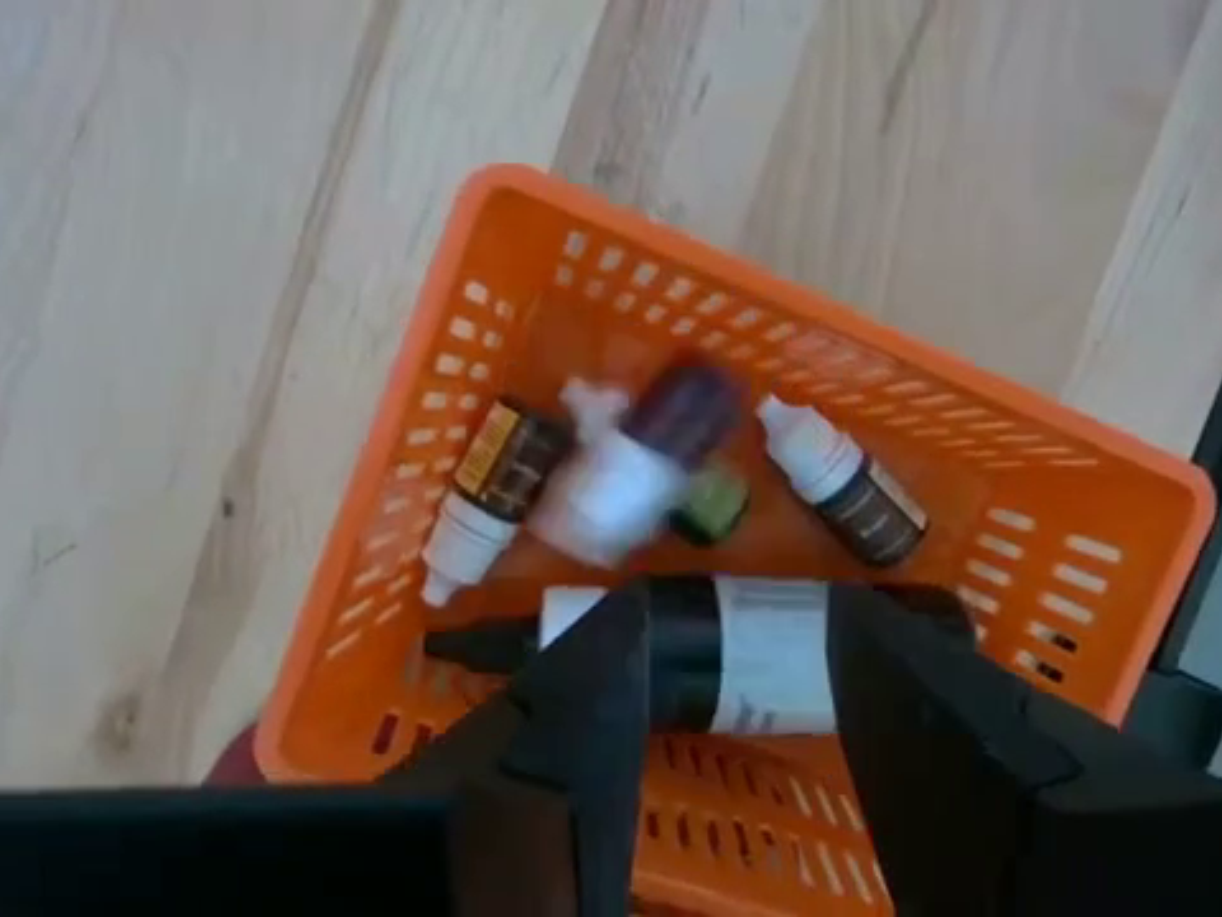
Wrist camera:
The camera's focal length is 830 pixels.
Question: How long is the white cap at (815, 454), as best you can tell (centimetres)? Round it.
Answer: I make the white cap at (815, 454) about 3 cm.

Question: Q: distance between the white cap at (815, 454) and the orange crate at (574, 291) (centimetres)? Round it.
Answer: 6 cm

